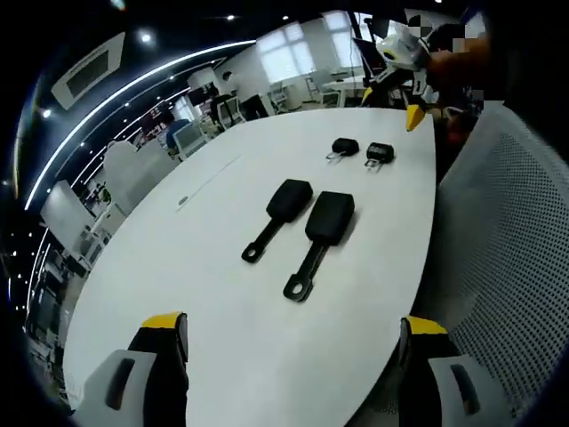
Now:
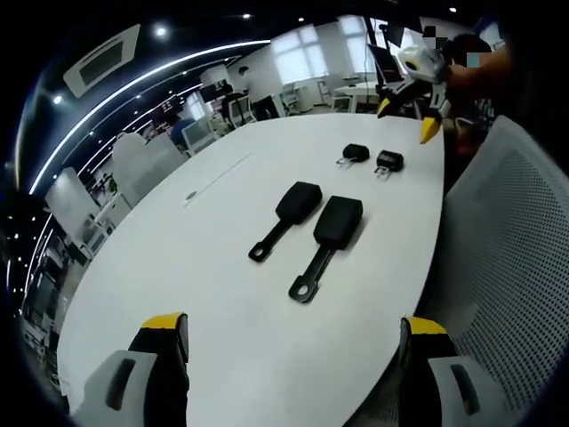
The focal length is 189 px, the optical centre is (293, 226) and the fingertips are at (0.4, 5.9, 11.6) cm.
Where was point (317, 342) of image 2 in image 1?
[315, 341]
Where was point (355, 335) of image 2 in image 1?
[352, 333]
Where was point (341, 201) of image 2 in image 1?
[332, 196]
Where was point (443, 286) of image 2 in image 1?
[439, 277]
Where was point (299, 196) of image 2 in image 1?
[289, 193]
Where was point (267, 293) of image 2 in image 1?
[261, 293]
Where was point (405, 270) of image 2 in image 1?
[400, 264]
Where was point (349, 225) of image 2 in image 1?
[342, 220]
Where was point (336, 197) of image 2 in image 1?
[327, 192]
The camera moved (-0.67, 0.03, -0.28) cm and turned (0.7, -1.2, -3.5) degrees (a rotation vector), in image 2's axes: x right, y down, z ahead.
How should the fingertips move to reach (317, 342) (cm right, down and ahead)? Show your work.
Same point in image 1: (315, 341)
Lens distortion: too large to triangulate
Depth ≈ 16.5 cm
Right of the camera ≈ 2.5 cm
Down from the camera ≈ 11.7 cm
Offset = (right, down, depth) - fingertips = (2.5, 11.7, 16.5) - (0.4, 5.9, 11.6) = (2.1, 5.8, 4.9) cm
Is that point where the fingertips would close? no
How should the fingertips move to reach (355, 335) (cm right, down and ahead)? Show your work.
Same point in image 1: (352, 333)
Lens distortion: too large to triangulate
Depth ≈ 15.8 cm
Right of the camera ≈ 6.2 cm
Down from the camera ≈ 10.8 cm
Offset = (right, down, depth) - fingertips = (6.2, 10.8, 15.8) - (0.4, 5.9, 11.6) = (5.8, 4.9, 4.2) cm
Is that point where the fingertips would close? no
